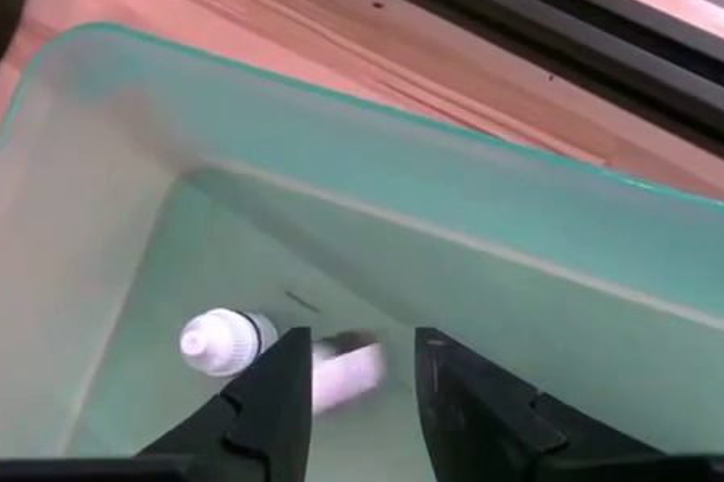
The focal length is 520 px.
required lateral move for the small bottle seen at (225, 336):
Left
